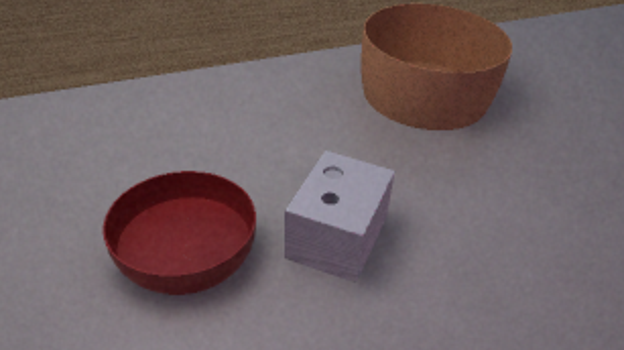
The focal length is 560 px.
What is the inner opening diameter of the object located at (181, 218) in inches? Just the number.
4.3

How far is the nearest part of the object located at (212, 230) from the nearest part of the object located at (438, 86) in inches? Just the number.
8.1

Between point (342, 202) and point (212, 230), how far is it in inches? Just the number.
4.4

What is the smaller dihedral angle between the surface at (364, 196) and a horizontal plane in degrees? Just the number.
0

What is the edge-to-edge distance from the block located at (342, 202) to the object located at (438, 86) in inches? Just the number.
5.4

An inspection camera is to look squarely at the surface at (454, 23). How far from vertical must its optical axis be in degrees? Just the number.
88

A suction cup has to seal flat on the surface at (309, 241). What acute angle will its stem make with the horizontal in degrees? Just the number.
0

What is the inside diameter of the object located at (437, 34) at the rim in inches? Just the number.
6.1

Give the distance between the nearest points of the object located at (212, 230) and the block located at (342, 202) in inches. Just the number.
0.9

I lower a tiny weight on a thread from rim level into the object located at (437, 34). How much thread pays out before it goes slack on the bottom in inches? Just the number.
2.8

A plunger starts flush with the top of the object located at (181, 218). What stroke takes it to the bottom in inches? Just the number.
1.0

